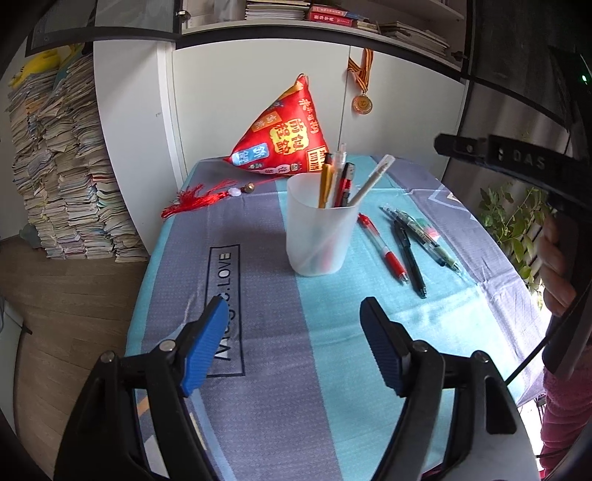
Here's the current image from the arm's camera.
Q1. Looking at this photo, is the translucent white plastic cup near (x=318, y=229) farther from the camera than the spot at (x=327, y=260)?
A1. Nope

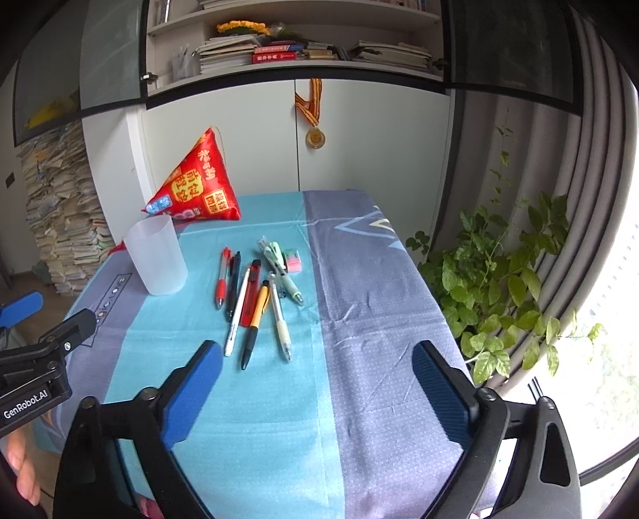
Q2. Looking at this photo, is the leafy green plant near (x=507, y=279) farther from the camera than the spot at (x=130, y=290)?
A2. Yep

